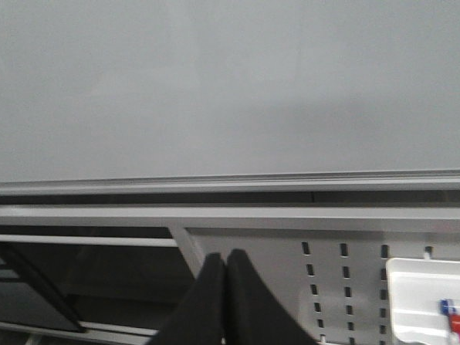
sideways and vertical correction to aim the gripper at the white tray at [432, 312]?
=> 193 millimetres to the right, 175 millimetres down.
Estimate the distance between the camera and the white tray.
=> Around 359 millimetres.
